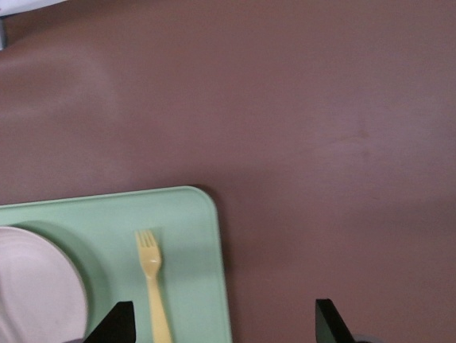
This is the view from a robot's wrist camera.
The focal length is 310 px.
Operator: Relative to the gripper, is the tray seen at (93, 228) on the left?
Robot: yes
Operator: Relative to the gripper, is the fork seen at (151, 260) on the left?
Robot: yes
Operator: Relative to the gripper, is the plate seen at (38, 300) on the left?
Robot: yes
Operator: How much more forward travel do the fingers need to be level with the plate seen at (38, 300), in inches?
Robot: approx. 8 inches
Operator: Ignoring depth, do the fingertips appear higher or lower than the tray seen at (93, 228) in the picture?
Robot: lower
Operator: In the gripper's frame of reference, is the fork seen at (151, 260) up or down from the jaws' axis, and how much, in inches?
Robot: 2 inches down
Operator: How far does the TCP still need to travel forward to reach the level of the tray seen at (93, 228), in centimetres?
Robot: approx. 21 centimetres
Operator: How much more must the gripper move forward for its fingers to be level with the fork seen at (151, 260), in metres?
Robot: approx. 0.20 metres
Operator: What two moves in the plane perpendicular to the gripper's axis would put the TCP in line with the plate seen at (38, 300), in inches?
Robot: 10 inches to the left, 4 inches down
